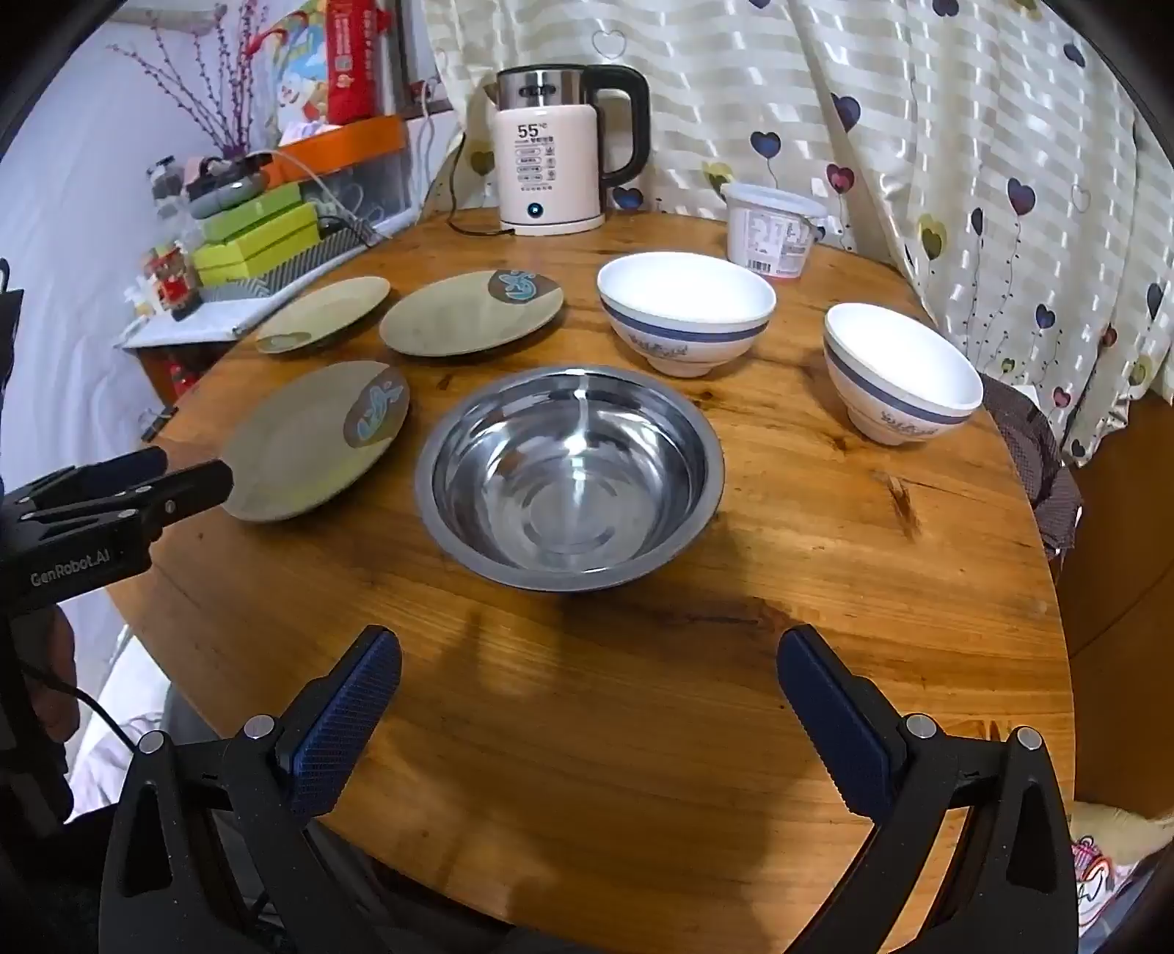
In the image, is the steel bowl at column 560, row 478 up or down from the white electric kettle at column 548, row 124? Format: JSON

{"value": "down"}

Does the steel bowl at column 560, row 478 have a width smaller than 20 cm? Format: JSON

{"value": true}

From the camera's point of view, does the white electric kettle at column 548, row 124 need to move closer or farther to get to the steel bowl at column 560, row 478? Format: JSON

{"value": "closer"}

